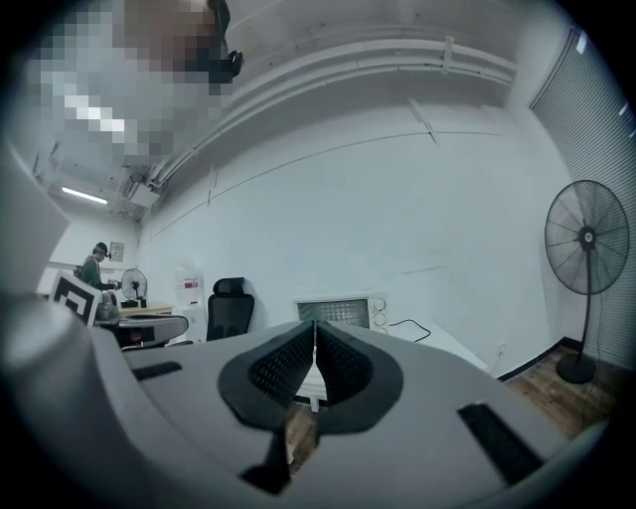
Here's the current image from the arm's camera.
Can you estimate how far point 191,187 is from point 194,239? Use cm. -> roughly 100.0 cm
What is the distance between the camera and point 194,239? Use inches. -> It's about 64.1 in away.
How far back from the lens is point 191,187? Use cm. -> About 187.9 cm.
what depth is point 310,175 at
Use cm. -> It's about 118.0 cm away.
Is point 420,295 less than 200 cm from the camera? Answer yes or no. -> yes
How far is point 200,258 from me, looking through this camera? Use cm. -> 152.9 cm.
